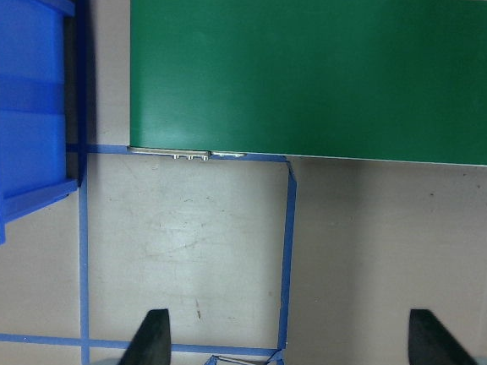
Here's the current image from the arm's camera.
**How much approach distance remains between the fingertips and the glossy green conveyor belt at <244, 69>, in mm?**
223 mm forward.

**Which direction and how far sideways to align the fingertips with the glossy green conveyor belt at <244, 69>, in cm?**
It's 3.1 cm left.

